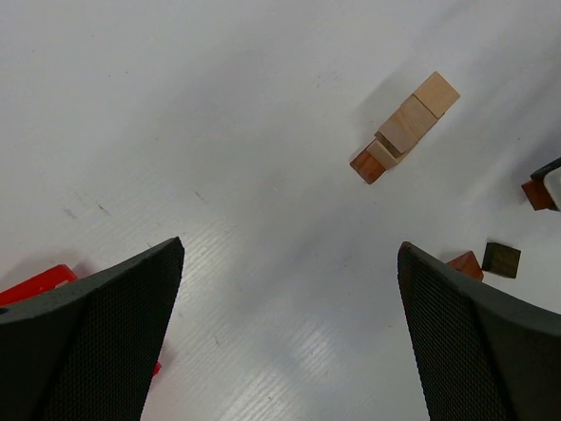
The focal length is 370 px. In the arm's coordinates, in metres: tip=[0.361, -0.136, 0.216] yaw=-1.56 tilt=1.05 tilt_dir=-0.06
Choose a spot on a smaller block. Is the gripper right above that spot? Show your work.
Smaller block: pixel (501, 258)
Spot straight below the gripper: (272, 256)
Error right in the image ≈ 0.228 m
Error up in the image ≈ 0.001 m
Image right, in the arm's axes = (cos(yaw), sin(yaw)) = (cos(-1.56), sin(-1.56)) = (0.011, -1.000)
Image up, in the arm's axes = (-sin(yaw), cos(yaw)) = (1.000, 0.011)
Move = error right × image right + error up × image up = 0.228 × (0.011, -1.000) + 0.001 × (1.000, 0.011) = (0.004, -0.228) m
New position = tip + move = (0.361, -0.136) + (0.004, -0.228) = (0.365, -0.364) m
Length of the move = √(0.004² + (-0.228)²) = 0.228 m
Lined up (within 0.02 m)? 0.228 ≥ 0.02, so no
